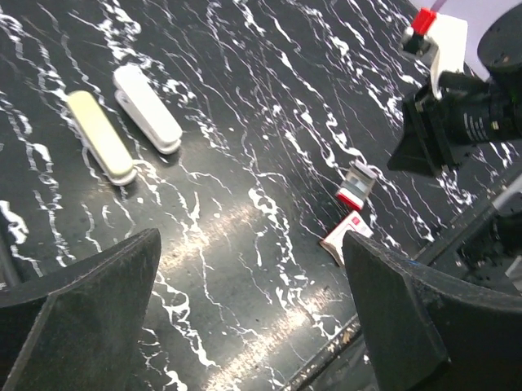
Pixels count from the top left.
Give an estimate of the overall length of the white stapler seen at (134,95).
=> 11.3 cm.
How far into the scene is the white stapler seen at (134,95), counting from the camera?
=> 36.4 cm.
